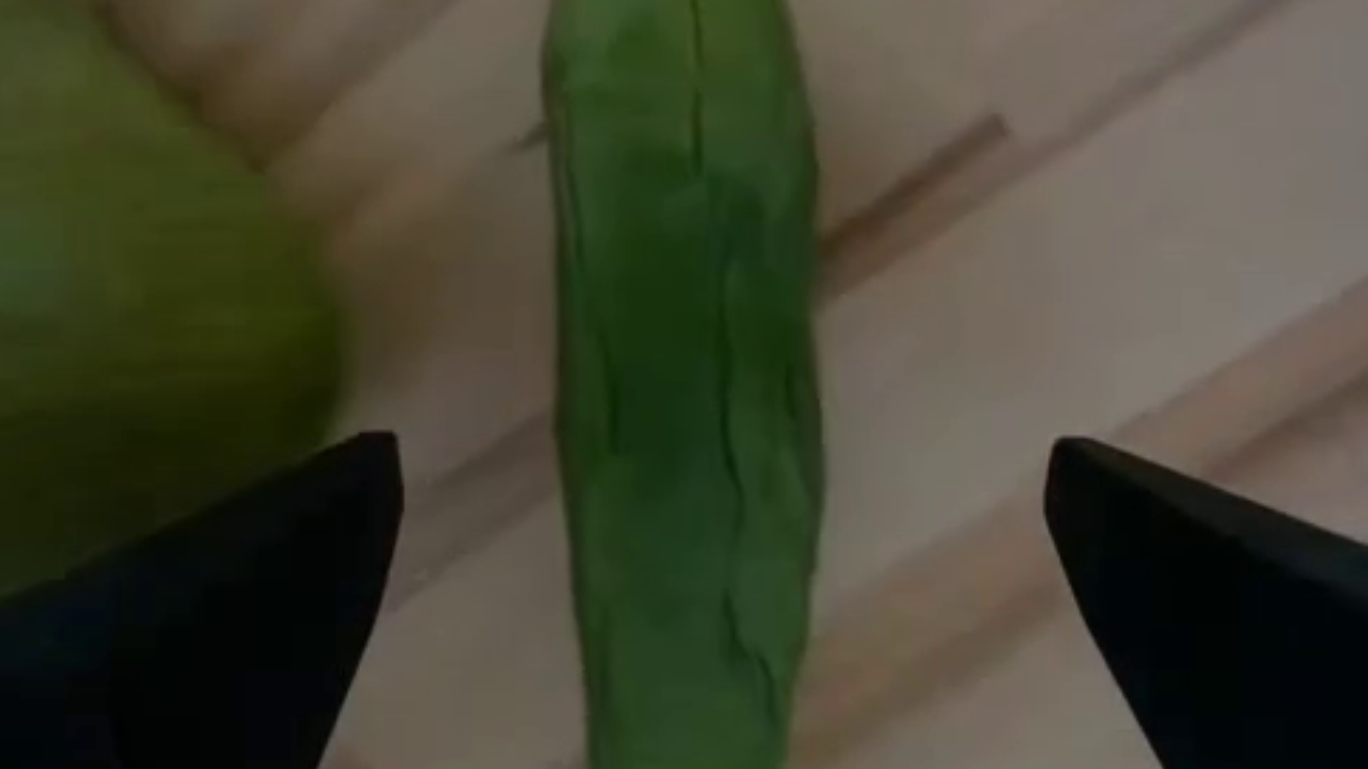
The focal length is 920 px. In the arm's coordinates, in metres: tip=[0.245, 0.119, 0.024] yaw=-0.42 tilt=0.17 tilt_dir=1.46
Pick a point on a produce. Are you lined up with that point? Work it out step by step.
Produce: at (46, 357)
Where the gripper would land: (742, 473)
Error right in the picture ≈ -0.077 m
Error up in the picture ≈ 0.017 m
Picture right, in the arm's axes = (cos(yaw), sin(yaw)) = (cos(-0.42), sin(-0.42)) = (0.913, -0.408)
Picture up, in the arm's axes = (-sin(yaw), cos(yaw)) = (0.408, 0.913)
Move = error right × picture right + error up × picture up = -0.077 × (0.913, -0.408) + 0.017 × (0.408, 0.913) = (-0.063, 0.047) m
New position = tip + move = (0.245, 0.119) + (-0.063, 0.047) = (0.182, 0.166) m
Length of the move = √((-0.063)² + 0.047²) = 0.079 m
Lined up (within 0.02 m)? 0.079 ≥ 0.02, so no
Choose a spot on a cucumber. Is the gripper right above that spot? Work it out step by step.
Cucumber: at (674, 74)
Where the gripper would land: (742, 473)
Error right in the picture ≈ -0.008 m
Error up in the picture ≈ 0.048 m
Picture right, in the arm's axes = (cos(yaw), sin(yaw)) = (cos(-0.42), sin(-0.42)) = (0.913, -0.408)
Picture up, in the arm's axes = (-sin(yaw), cos(yaw)) = (0.408, 0.913)
Move = error right × picture right + error up × picture up = -0.008 × (0.913, -0.408) + 0.048 × (0.408, 0.913) = (0.012, 0.047) m
New position = tip + move = (0.245, 0.119) + (0.012, 0.047) = (0.257, 0.166) m
Length of the move = √(0.012² + 0.047²) = 0.049 m
Lined up (within 0.02 m)? 0.049 ≥ 0.02, so no
